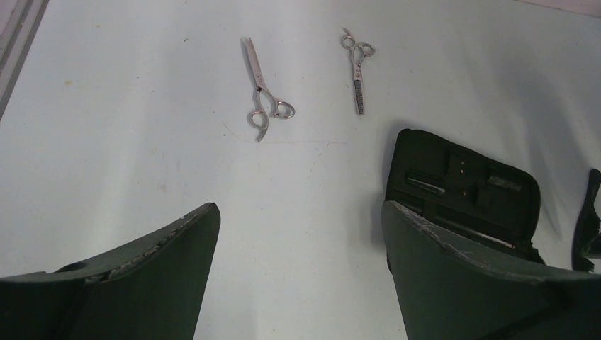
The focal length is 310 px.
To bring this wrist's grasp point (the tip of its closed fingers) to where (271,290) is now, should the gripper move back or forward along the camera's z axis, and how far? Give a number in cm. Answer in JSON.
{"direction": "forward", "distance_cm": 17.0}

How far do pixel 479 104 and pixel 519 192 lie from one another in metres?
0.16

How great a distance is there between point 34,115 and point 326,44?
1.270 ft

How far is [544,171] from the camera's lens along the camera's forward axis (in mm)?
479

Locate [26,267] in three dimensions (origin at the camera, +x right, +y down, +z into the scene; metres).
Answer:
(-0.254, 0.089, 0.278)

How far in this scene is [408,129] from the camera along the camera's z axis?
424mm

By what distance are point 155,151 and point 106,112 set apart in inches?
2.96

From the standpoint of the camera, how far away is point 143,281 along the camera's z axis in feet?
0.26

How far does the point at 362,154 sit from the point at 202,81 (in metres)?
0.23

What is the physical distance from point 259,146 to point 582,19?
832 mm

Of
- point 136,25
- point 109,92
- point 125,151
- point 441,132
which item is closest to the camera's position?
point 125,151

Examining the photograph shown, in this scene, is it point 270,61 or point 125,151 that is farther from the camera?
point 270,61

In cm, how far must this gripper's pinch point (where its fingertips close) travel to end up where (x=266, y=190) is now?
21.6

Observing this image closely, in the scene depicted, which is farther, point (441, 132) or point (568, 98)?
point (568, 98)

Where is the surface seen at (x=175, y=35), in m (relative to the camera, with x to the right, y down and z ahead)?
(-0.176, -0.186, 0.418)

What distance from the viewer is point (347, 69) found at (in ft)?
1.53

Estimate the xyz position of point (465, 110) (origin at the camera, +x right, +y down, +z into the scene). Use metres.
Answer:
(0.263, -0.096, 0.490)

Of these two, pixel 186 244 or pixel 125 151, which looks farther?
pixel 125 151

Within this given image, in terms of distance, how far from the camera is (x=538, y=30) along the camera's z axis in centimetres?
64.0

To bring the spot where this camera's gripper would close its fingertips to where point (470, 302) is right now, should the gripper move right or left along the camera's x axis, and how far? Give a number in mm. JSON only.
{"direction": "right", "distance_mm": 41}

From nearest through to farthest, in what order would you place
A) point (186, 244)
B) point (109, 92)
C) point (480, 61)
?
point (186, 244)
point (109, 92)
point (480, 61)

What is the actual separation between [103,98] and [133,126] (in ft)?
0.17

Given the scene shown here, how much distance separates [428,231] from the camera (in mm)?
101

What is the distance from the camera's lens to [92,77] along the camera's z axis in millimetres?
366

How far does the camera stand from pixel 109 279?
0.07 m

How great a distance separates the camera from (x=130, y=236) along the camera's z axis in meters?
0.31

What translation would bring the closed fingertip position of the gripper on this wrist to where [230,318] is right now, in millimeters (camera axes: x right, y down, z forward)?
(-70, 128, 151)
